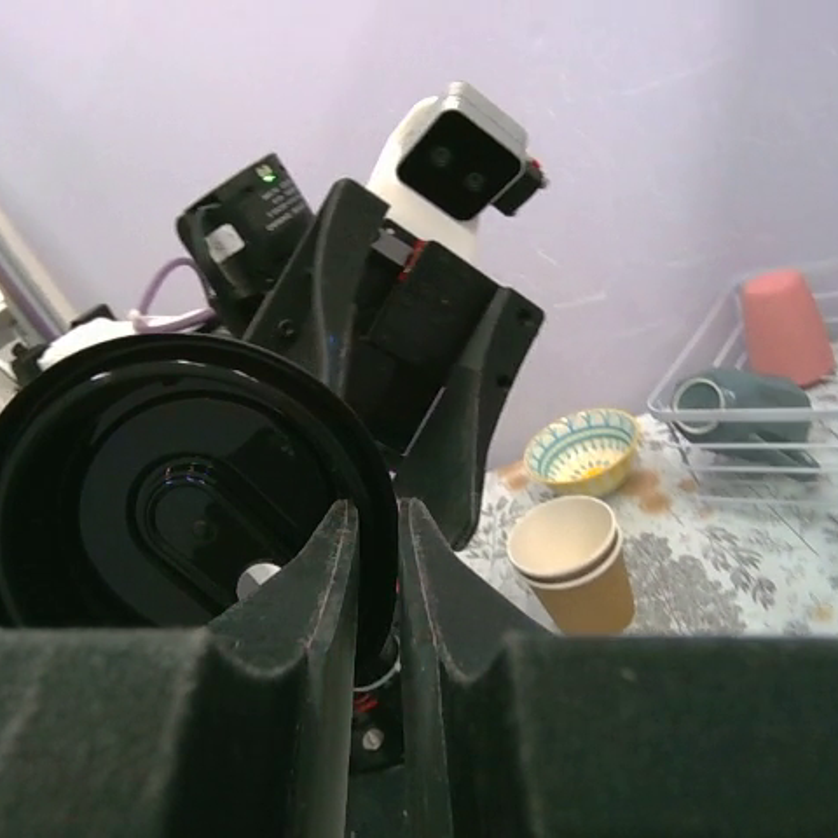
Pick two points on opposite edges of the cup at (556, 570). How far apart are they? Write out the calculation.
Actual span ~ 7.5 cm
Edge pixels: (522, 577), (621, 558)
Apparent span = sqrt((621 - 522)**2 + (577 - 558)**2) = 101 px
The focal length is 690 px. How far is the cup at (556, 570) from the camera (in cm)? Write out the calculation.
Distance from the camera = focal length * actual span / apparent span = 690 * 7.5 / 101 = 51.2 cm
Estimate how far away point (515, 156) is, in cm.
27.6
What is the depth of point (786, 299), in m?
0.673
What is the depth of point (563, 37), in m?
0.664
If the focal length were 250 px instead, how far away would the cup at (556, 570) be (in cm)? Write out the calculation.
Distance from the camera = focal length * actual span / apparent span = 250 * 7.5 / 101 = 18.6 cm
